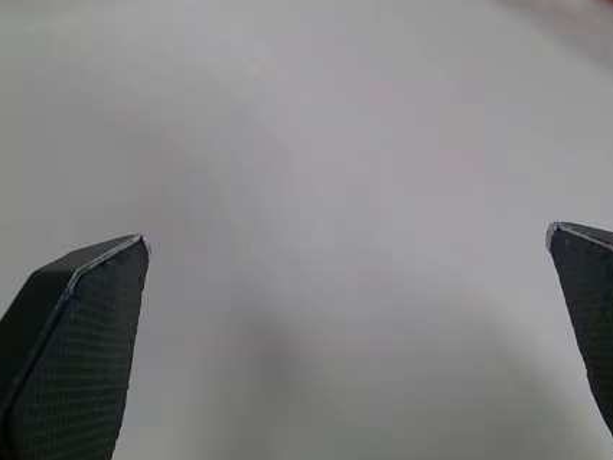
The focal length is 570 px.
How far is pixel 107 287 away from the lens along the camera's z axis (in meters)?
0.082

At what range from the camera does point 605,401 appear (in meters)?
0.087

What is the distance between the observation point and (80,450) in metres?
0.071

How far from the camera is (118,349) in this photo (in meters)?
0.086

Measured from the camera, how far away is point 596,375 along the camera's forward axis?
0.293 ft

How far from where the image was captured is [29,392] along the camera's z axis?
60 millimetres

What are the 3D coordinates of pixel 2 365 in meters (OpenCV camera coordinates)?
(-0.033, 0.015, 0.061)

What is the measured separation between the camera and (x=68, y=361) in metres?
0.069

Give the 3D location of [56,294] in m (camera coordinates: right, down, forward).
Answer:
(-0.031, 0.008, 0.070)

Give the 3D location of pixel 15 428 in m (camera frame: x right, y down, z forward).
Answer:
(-0.030, 0.020, 0.058)

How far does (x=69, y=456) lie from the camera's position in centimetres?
6.9

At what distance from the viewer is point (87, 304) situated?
74 millimetres
